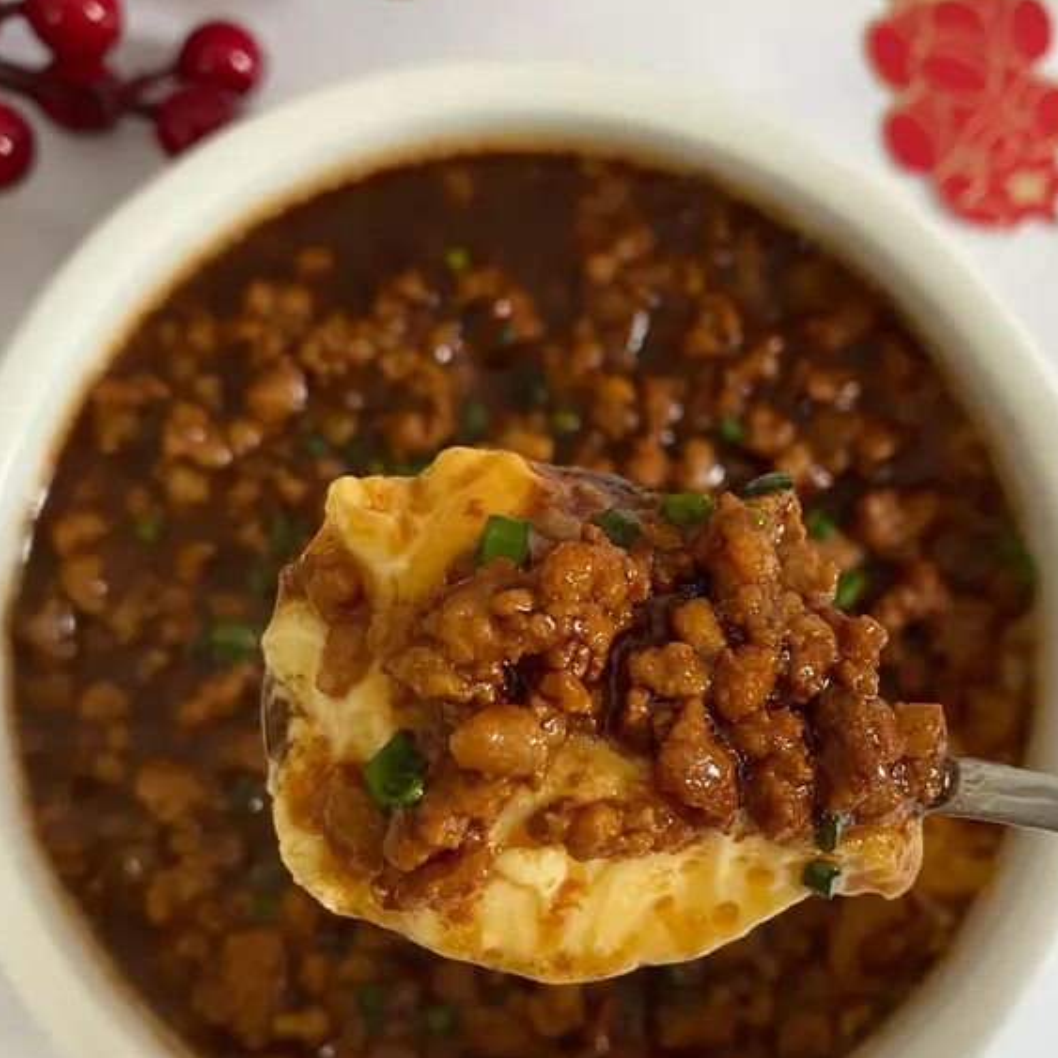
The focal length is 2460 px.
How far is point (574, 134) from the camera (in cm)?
28.8
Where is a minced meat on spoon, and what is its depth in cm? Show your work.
Pixel: (581, 718)
Edges: (271, 673), (942, 769)
Size in pixels = √((942 - 271)² + (769 - 673)²) = 678 px
Actual size ≈ 6.5 cm
Depth = focal length × actual size / size in pixels = 2460 × 6.5 / 678 = 23.6 cm
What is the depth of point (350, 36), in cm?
31.1
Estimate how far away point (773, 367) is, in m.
0.291
